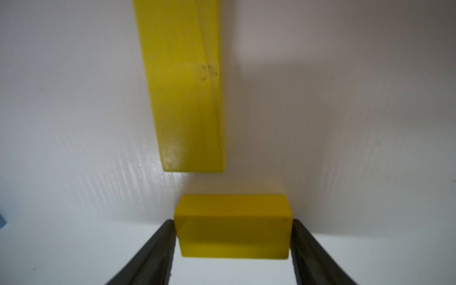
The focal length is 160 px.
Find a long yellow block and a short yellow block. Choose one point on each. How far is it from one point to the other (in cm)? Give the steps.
Long yellow block: at (184, 86), depth ≈ 6.6 cm
Short yellow block: at (233, 237), depth ≈ 8.3 cm
Difference in the image plane ≈ 7.1 cm
Depth difference = 8.3 - 6.6 = 1.7 cm
Straight-line distance = √(difference in the image plane² + depth difference²) = √(7.1² + 1.7²) = 7.3 cm
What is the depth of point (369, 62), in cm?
7.0
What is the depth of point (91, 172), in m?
0.091
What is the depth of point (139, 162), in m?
0.089
